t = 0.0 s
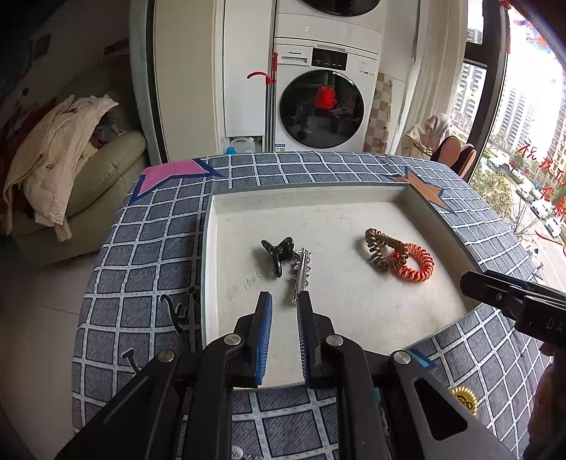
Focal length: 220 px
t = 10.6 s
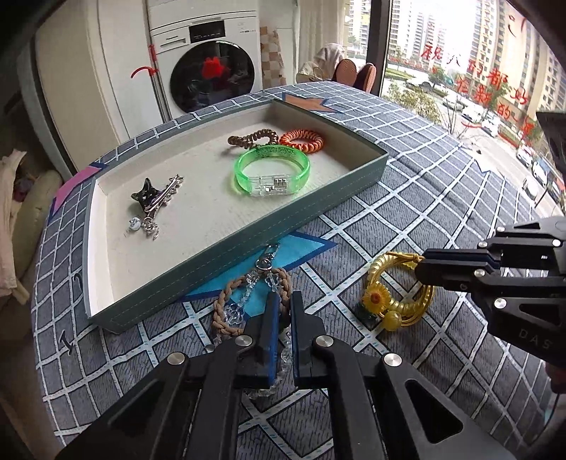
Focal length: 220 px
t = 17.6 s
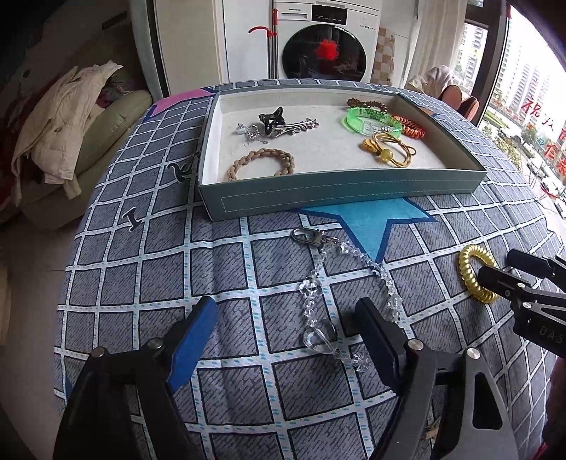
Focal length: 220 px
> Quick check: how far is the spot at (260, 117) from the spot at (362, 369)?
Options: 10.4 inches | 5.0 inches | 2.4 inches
10.4 inches
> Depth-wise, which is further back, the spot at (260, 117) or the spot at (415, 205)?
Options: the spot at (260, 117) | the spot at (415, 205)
the spot at (260, 117)
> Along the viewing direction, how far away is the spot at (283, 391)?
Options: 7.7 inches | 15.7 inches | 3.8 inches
3.8 inches
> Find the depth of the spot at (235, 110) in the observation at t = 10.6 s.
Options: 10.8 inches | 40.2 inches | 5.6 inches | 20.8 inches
10.8 inches
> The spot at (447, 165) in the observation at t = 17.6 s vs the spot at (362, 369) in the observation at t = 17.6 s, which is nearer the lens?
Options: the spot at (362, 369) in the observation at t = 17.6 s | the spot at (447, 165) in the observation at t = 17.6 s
the spot at (362, 369) in the observation at t = 17.6 s
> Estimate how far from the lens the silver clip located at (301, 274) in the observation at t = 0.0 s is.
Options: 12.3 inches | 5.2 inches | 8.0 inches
8.0 inches
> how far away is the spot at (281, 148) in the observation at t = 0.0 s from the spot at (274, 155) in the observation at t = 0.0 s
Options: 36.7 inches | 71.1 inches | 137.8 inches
36.7 inches
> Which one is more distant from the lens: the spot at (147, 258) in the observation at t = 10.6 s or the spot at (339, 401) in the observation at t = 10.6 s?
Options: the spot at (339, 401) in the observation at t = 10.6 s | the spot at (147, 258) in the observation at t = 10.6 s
the spot at (147, 258) in the observation at t = 10.6 s
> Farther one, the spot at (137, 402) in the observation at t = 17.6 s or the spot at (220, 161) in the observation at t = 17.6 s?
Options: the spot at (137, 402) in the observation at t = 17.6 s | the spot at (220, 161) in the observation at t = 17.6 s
the spot at (220, 161) in the observation at t = 17.6 s
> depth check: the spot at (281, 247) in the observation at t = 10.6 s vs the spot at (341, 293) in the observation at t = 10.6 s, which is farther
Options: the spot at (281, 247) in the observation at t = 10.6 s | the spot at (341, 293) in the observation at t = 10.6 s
the spot at (281, 247) in the observation at t = 10.6 s
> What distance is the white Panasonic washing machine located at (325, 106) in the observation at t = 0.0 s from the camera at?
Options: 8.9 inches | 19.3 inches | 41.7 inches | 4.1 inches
41.7 inches
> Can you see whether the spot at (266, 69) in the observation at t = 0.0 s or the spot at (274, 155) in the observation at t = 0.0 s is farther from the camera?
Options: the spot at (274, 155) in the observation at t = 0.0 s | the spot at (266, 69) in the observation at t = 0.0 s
the spot at (266, 69) in the observation at t = 0.0 s
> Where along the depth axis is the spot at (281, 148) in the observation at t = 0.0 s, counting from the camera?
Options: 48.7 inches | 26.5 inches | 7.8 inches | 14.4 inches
48.7 inches
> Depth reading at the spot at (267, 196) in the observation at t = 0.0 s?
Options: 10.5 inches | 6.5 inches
10.5 inches
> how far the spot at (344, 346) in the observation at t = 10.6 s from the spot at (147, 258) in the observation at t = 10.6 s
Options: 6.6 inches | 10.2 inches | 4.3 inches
6.6 inches
